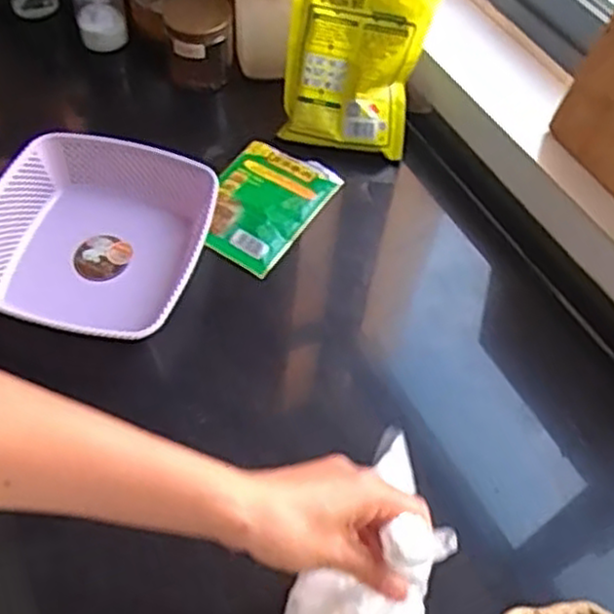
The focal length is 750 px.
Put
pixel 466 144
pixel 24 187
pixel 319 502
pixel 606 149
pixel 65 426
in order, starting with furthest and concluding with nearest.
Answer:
pixel 466 144
pixel 24 187
pixel 606 149
pixel 319 502
pixel 65 426

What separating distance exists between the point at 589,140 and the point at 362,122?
252 mm

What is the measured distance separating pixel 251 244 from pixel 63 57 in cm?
44.6

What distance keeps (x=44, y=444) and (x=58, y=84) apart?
0.837 meters

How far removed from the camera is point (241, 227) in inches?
32.74

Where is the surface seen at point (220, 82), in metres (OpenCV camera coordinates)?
(-0.113, -0.294, 0.946)

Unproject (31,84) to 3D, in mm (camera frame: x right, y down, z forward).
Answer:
(-422, -340, 1096)

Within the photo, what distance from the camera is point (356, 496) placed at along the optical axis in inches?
18.05

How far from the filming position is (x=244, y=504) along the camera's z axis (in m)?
0.434

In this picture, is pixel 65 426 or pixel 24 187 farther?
pixel 24 187

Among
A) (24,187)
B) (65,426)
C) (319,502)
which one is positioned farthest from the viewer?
(24,187)

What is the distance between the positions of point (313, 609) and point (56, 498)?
21.3 centimetres

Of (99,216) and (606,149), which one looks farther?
(99,216)

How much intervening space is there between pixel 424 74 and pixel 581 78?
0.192m

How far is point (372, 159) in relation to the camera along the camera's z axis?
875 millimetres

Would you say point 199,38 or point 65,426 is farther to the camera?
point 199,38

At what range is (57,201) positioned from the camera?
0.840 metres

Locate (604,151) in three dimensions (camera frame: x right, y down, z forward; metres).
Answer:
(0.293, -0.154, 0.736)

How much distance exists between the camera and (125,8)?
0.963 meters

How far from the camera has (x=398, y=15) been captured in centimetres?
81.7

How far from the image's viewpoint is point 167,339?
76.8 cm

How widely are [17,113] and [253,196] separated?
0.522m

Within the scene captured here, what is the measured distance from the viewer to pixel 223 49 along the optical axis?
0.904 metres
